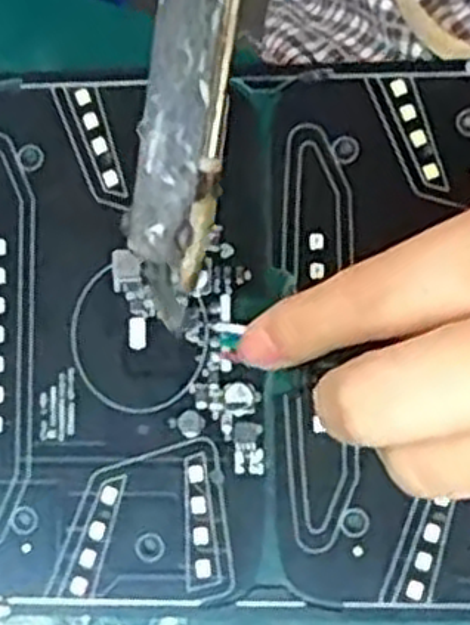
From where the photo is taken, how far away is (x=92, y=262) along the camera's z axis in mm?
239

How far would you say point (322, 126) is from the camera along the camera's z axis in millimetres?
245

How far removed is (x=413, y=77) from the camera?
0.25 metres

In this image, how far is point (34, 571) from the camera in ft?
0.75

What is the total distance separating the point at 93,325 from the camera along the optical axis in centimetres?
23.7

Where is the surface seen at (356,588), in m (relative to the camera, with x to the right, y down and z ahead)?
(0.029, 0.066, 0.228)

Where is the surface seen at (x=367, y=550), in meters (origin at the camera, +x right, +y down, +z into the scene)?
(0.031, 0.057, 0.230)

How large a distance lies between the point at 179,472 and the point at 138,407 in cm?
1.9

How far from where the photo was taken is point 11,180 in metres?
0.24

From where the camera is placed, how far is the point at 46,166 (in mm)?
243

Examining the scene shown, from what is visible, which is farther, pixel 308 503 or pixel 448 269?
pixel 308 503

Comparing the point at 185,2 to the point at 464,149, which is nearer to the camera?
the point at 185,2

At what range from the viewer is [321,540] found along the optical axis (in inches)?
9.06

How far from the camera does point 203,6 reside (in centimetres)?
18.1

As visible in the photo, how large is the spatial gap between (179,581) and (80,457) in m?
0.04

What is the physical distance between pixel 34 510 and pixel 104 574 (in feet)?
0.08

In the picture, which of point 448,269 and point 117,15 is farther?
point 117,15

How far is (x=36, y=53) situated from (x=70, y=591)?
0.453ft

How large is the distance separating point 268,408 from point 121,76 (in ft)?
0.30

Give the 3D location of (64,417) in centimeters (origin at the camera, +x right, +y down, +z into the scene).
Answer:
(-4.3, 2.6, 23.4)
